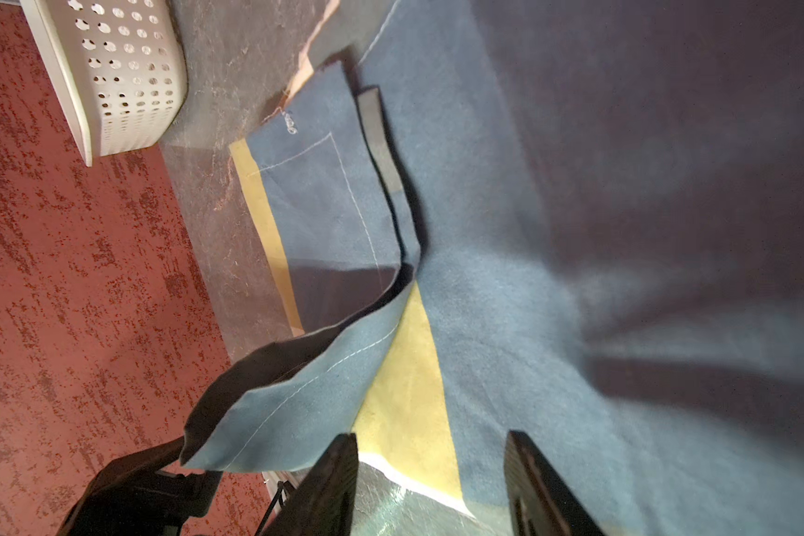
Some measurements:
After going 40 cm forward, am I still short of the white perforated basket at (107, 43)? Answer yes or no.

no

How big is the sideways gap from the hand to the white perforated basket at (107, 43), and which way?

left by 26.9 cm

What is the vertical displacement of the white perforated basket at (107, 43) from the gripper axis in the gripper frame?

up by 13.3 cm

